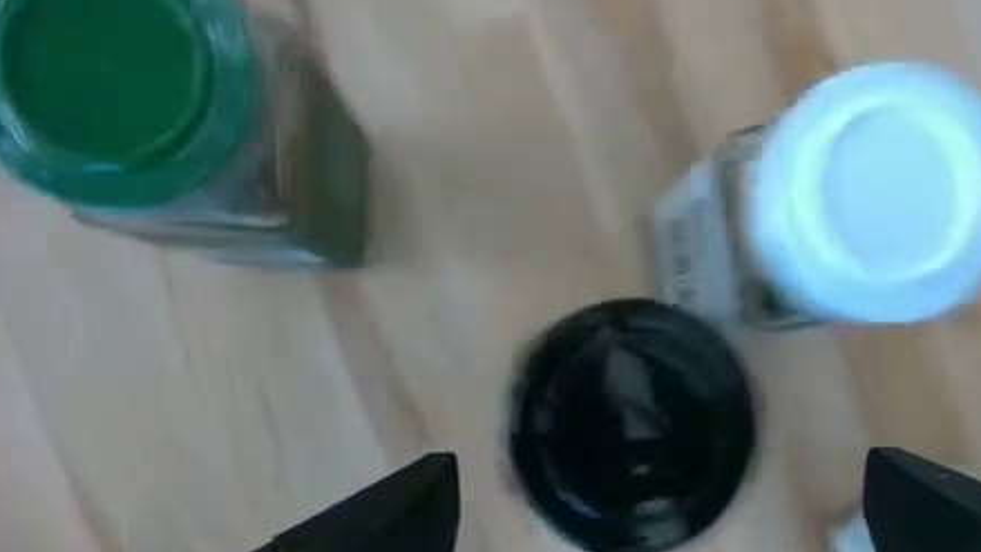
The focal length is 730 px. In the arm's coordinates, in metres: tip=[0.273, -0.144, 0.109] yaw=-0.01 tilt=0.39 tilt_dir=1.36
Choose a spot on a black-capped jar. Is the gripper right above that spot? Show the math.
Black-capped jar: pixel (631, 425)
Where the gripper would land: (643, 471)
Gap right in the picture ~ -0.002 m
Gap up in the picture ~ 0.008 m
Picture right, in the arm's axes = (cos(yaw), sin(yaw)) = (cos(-0.01), sin(-0.01)) = (1.000, -0.010)
Picture up, in the arm's axes = (-sin(yaw), cos(yaw)) = (0.010, 1.000)
Move = gap right * picture right + gap up * picture up = -0.002 * (1.000, -0.010) + 0.008 * (0.010, 1.000) = (-0.002, 0.008) m
New position = tip + move = (0.273, -0.144) + (-0.002, 0.008) = (0.271, -0.136) m
Distance to move = sqrt((-0.002)**2 + 0.008**2) = 0.008 m
Lined up (within 0.02 m)? 0.008 < 0.02, so yes
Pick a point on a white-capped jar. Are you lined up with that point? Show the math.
White-capped jar: pixel (879, 188)
Where the gripper would land: (643, 471)
Gap right in the picture ~ 0.041 m
Gap up in the picture ~ 0.048 m
Picture right, in the arm's axes = (cos(yaw), sin(yaw)) = (cos(-0.01), sin(-0.01)) = (1.000, -0.010)
Picture up, in the arm's axes = (-sin(yaw), cos(yaw)) = (0.010, 1.000)
Move = gap right * picture right + gap up * picture up = 0.041 * (1.000, -0.010) + 0.048 * (0.010, 1.000) = (0.041, 0.048) m
New position = tip + move = (0.273, -0.144) + (0.041, 0.048) = (0.314, -0.096) m
Distance to move = sqrt(0.041**2 + 0.048**2) = 0.063 m
Lined up (within 0.02 m)? 0.063 >= 0.02, so no
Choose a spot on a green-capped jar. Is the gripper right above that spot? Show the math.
Green-capped jar: pixel (103, 70)
Where the gripper would land: (643, 471)
Gap right in the picture ~ -0.083 m
Gap up in the picture ~ 0.062 m
Picture right, in the arm's axes = (cos(yaw), sin(yaw)) = (cos(-0.01), sin(-0.01)) = (1.000, -0.010)
Picture up, in the arm's axes = (-sin(yaw), cos(yaw)) = (0.010, 1.000)
Move = gap right * picture right + gap up * picture up = -0.083 * (1.000, -0.010) + 0.062 * (0.010, 1.000) = (-0.082, 0.063) m
New position = tip + move = (0.273, -0.144) + (-0.082, 0.063) = (0.191, -0.081) m
Distance to move = sqrt((-0.082)**2 + 0.063**2) = 0.103 m
Lined up (within 0.02 m)? 0.103 >= 0.02, so no
